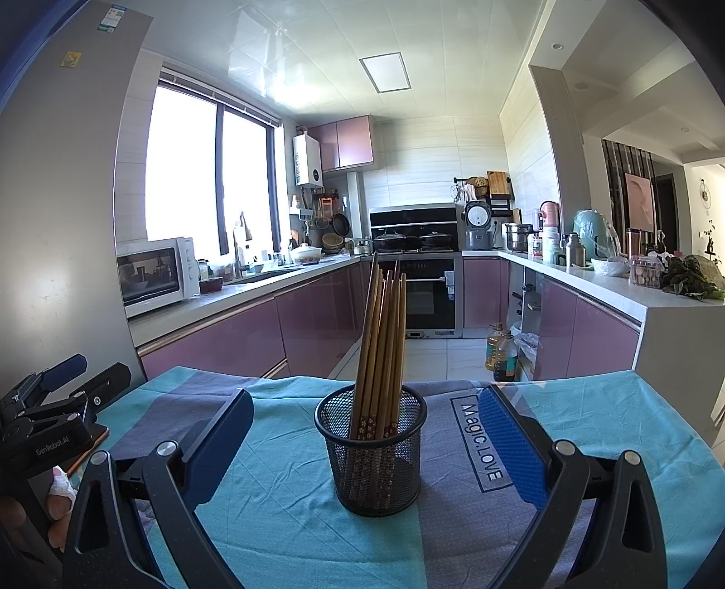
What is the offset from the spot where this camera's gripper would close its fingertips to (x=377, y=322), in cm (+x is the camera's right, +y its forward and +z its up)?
(1.2, 13.3, 2.9)

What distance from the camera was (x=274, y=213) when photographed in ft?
7.96

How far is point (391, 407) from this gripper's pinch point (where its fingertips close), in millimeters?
114

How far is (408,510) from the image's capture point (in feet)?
0.67

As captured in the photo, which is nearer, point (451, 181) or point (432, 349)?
point (432, 349)

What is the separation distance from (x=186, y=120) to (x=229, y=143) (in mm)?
517

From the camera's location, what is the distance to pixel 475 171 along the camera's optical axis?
2563 mm

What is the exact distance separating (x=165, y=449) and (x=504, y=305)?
2634 millimetres

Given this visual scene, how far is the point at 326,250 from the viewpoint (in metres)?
2.92

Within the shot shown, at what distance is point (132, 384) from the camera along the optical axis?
0.47 metres

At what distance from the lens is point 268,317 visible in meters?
1.21

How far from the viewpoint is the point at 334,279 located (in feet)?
6.57

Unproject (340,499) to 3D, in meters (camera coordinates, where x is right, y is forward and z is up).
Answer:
(-0.022, 0.220, -0.173)

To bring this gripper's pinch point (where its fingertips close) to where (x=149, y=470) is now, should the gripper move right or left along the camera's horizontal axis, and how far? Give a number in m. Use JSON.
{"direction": "left", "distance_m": 0.059}

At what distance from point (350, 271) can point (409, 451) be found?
228.6 cm

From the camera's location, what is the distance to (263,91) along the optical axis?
5.363 ft

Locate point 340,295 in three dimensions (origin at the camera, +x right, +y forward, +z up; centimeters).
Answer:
(-17.8, 214.7, 15.0)

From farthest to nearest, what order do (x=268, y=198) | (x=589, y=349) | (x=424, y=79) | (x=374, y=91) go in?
(x=268, y=198), (x=374, y=91), (x=424, y=79), (x=589, y=349)

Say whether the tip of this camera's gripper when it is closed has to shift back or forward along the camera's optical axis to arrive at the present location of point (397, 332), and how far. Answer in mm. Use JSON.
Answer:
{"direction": "forward", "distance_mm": 129}

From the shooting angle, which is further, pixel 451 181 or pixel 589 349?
pixel 451 181

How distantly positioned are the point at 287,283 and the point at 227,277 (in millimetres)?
489

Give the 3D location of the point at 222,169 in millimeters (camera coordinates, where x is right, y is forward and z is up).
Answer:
(-1050, 1673, 1080)

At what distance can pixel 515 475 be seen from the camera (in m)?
0.07

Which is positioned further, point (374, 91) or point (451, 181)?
point (451, 181)

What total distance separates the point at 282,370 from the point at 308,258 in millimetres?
1148

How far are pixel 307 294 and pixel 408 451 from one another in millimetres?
1460

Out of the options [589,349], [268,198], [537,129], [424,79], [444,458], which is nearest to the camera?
[444,458]
